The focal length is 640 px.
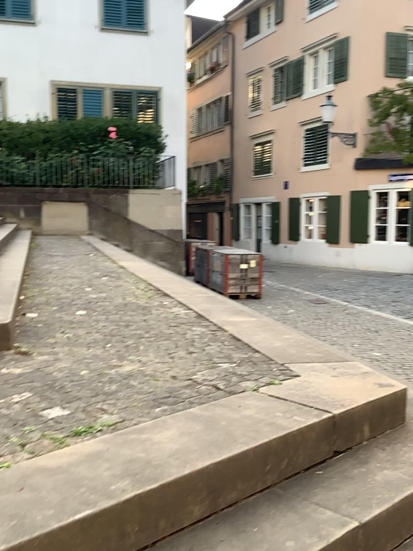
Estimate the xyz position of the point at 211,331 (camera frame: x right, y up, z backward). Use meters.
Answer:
(0.03, -0.29, -3.40)

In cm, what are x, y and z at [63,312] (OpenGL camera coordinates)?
(-86, -22, -377)

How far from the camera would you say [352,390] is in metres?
2.38

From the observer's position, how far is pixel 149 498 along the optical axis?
155 cm

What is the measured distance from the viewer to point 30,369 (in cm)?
258

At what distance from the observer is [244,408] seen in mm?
2127

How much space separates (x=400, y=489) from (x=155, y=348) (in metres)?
1.37

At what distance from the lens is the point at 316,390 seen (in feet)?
7.76

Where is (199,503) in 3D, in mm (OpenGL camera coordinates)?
(-17, -605, -1697)

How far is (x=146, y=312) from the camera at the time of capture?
152 inches

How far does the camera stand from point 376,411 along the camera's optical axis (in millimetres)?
2333

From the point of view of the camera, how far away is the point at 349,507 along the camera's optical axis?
1.78 meters

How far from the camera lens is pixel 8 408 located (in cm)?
212

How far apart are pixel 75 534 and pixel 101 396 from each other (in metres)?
0.89
